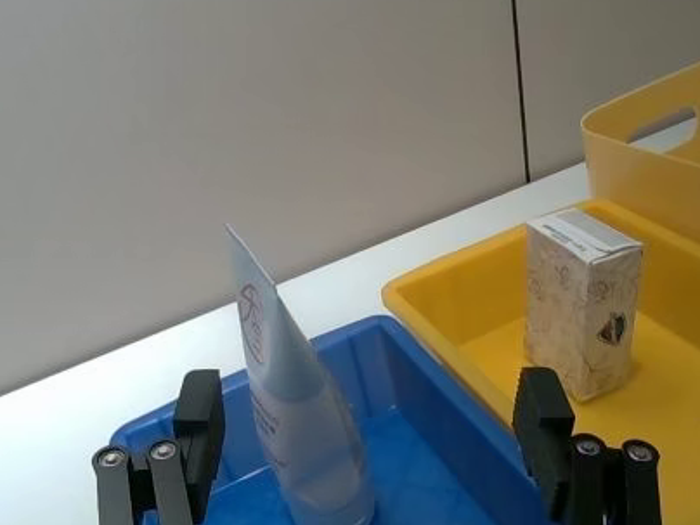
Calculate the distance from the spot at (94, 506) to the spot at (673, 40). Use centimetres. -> 67.4
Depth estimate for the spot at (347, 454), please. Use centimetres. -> 30.0
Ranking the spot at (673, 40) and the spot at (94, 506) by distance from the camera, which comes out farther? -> spot at (673, 40)
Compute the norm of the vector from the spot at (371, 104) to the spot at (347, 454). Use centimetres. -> 34.1
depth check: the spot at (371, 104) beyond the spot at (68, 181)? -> yes
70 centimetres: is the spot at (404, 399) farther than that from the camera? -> no
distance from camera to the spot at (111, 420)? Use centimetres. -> 47.1
